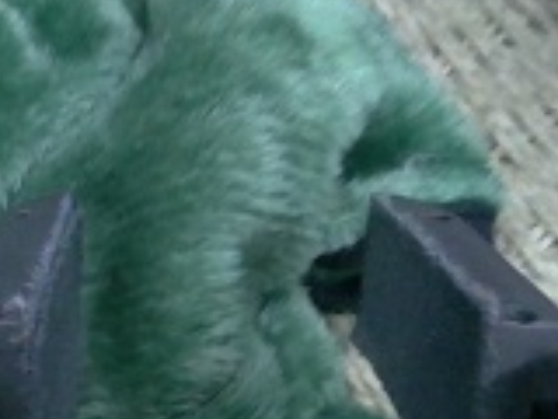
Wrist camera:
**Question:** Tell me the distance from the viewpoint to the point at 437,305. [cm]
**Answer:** It's 8.6cm away.

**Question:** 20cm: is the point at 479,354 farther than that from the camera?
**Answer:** nope

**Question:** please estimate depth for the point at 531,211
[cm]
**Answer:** I'd estimate 18.8cm.

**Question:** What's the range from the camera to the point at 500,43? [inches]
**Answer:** 7.8in.

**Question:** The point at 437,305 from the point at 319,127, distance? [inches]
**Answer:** I'd say 1.6in.

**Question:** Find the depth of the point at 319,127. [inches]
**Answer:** 4.7in or so.

